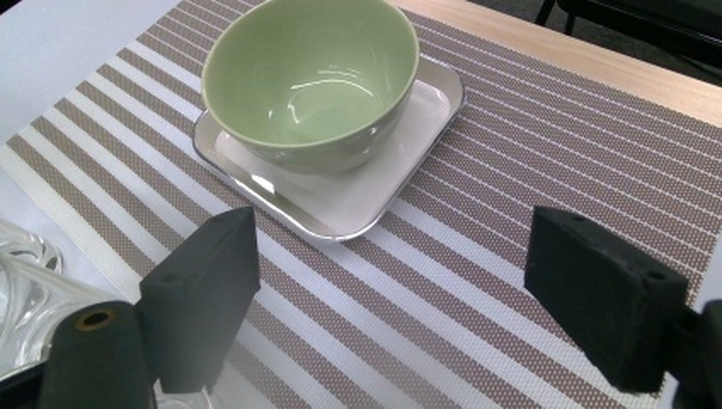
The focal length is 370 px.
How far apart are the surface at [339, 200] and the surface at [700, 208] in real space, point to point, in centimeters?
Roughly 21 centimeters.

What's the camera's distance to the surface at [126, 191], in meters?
Roughly 0.26 meters.

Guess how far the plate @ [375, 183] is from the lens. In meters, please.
Roughly 0.24 meters.

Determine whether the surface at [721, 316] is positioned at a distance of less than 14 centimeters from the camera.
Yes.

